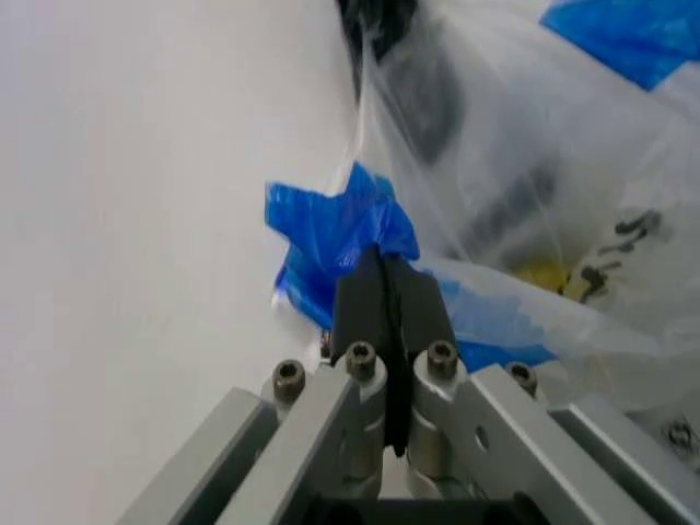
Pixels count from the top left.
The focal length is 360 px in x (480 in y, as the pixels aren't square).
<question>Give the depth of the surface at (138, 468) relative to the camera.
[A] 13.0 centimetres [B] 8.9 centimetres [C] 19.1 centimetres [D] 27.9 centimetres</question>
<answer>[D]</answer>
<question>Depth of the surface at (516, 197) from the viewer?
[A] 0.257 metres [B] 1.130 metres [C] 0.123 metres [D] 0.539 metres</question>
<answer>[A]</answer>
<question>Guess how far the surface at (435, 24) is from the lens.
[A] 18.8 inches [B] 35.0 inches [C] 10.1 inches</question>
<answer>[C]</answer>
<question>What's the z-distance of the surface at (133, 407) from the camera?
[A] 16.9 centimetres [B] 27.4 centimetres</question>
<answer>[B]</answer>
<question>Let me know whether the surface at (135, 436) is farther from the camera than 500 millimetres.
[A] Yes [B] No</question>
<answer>[B]</answer>
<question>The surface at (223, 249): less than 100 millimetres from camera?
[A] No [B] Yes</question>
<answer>[A]</answer>
